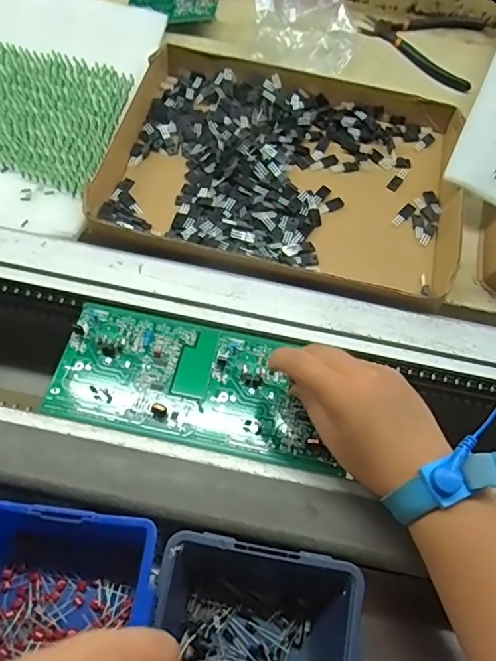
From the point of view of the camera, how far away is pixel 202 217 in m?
0.44

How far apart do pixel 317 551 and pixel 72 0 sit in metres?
0.59

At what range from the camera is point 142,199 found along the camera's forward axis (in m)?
0.46

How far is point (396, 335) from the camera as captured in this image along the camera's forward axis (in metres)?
0.40

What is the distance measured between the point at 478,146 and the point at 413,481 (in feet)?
1.06

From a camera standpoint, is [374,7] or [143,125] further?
[374,7]

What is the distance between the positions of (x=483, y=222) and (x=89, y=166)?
371mm

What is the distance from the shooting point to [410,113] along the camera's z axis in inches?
20.19

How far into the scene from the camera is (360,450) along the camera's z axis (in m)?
0.30

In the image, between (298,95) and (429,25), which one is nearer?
(298,95)

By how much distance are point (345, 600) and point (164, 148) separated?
15.97 inches

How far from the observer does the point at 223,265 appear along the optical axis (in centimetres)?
41.2

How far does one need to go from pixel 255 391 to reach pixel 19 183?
28.6 centimetres

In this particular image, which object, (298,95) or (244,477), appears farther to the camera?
(298,95)

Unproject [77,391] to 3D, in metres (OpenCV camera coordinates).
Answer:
(-0.123, 0.044, 0.364)

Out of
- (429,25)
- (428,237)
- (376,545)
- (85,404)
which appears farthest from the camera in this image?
(429,25)

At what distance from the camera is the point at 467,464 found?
0.28 metres

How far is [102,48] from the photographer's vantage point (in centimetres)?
54.3

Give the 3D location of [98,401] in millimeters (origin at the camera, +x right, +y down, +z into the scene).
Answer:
(-107, 51, 362)

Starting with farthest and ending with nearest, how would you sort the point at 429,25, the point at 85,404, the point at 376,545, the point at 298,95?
1. the point at 429,25
2. the point at 298,95
3. the point at 85,404
4. the point at 376,545

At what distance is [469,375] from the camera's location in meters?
0.40

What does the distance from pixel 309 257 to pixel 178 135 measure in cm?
18.1

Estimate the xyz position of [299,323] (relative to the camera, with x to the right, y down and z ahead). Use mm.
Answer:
(40, -6, 396)
